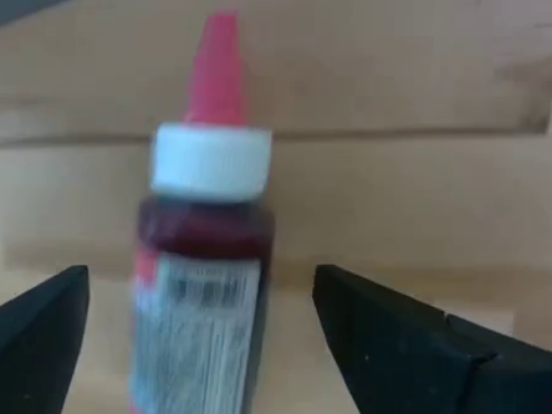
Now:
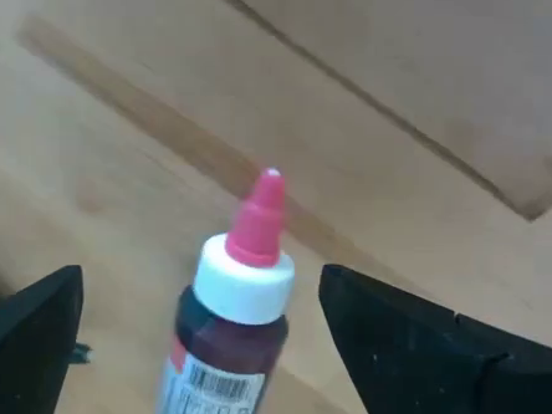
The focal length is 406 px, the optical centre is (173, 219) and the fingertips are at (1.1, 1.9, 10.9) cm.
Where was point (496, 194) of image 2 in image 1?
[480, 133]
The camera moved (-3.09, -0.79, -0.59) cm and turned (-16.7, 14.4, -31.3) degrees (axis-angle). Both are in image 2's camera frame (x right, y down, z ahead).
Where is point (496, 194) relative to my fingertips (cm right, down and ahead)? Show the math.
Same point in image 1: (480, 133)
Lens distortion: small
With the camera's turn undone = (480, 133) rotated by (16.7, -14.4, 31.3) degrees = (384, 164)
Parallax in x = 384 - 496 = -112 px
Pixels from centre = 384 - 173 = 211 px
Depth = (focal length * move right - pixels from centre * move ahead) / parallax = (406 * (-3.09) - 211 * (-0.59)) / (-112) = (-1254.54 - (-124.49)) / (-112) = -1130.05 / (-112) = 10.1 cm
Right of the camera: about 8.2 cm
Down from the camera: about -0.6 cm
From the fingertips = (right, down, depth) - fingertips = (8.2, -0.6, 10.1) - (1.1, 1.9, 10.9) = (7.1, -2.5, -0.8) cm
Between the fingers? no
